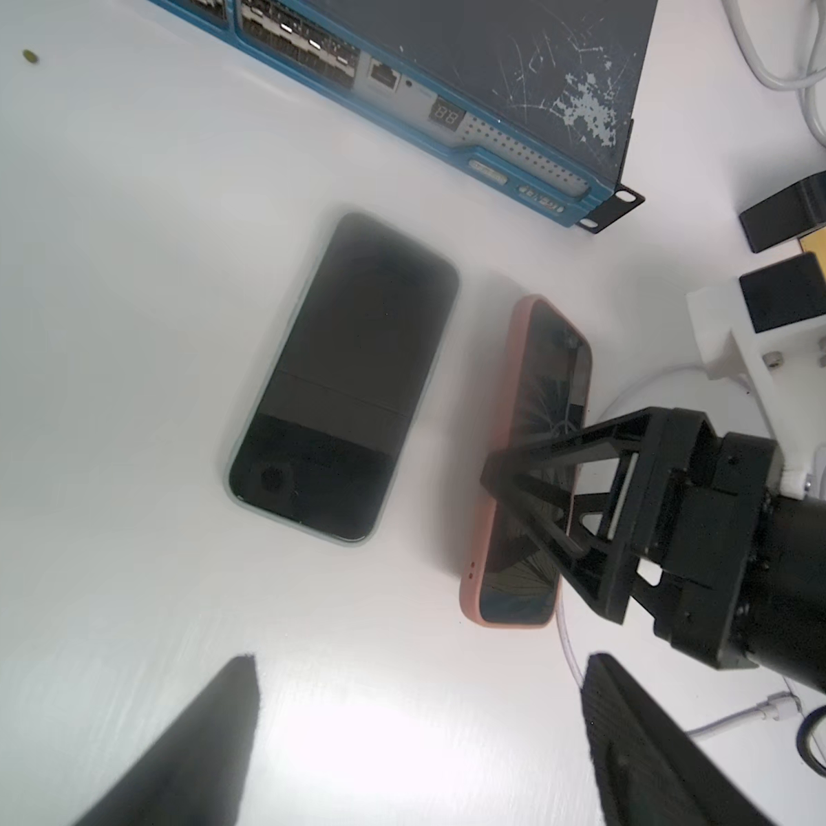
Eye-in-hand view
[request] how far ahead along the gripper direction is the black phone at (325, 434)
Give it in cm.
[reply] 12.6 cm
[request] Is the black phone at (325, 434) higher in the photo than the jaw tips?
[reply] yes
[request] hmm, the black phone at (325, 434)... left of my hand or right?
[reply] left
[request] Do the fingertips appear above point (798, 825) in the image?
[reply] yes
